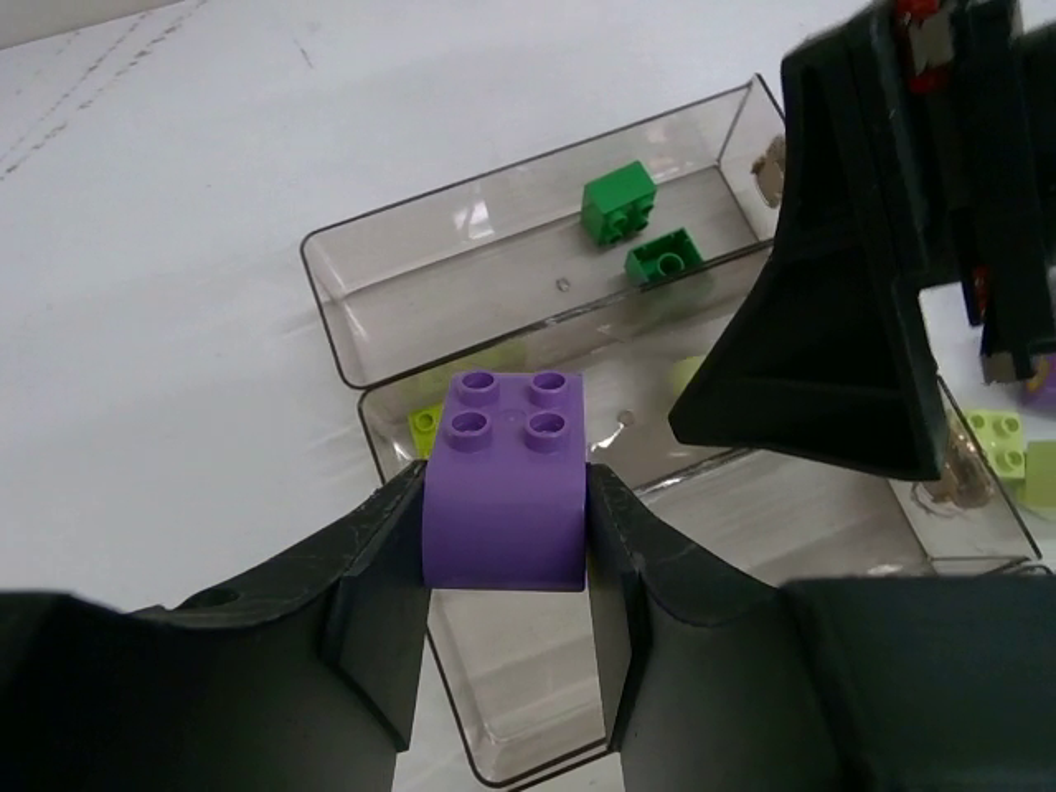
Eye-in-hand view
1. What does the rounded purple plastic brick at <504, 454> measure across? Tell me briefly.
It measures about 31 millimetres.
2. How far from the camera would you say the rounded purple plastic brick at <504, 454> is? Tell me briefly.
Roughly 129 millimetres.
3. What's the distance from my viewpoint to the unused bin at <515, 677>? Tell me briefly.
Roughly 287 millimetres from the viewpoint.
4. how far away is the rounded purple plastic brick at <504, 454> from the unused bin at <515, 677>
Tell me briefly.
It comes to 193 millimetres.
